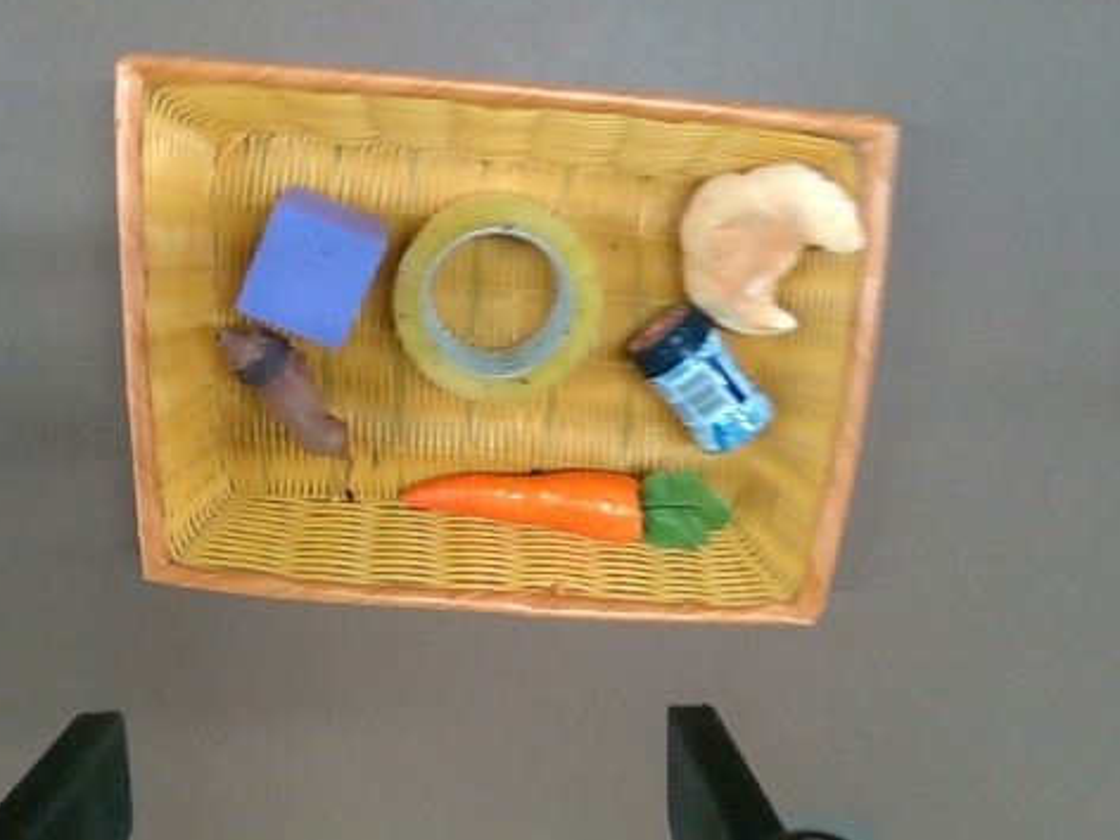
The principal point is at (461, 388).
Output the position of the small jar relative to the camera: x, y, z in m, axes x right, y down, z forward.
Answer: (0.121, -0.019, 0.510)
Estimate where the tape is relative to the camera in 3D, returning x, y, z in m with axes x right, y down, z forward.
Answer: (0.011, -0.008, 0.511)
